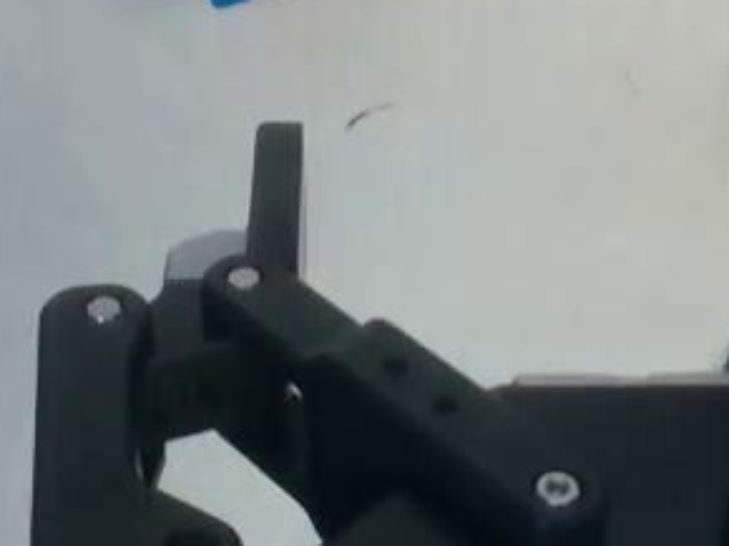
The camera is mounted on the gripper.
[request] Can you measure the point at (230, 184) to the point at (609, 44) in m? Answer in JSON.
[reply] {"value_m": 0.120}
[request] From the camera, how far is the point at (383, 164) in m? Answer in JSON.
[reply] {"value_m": 0.464}
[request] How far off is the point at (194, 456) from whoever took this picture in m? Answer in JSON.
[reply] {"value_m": 0.538}
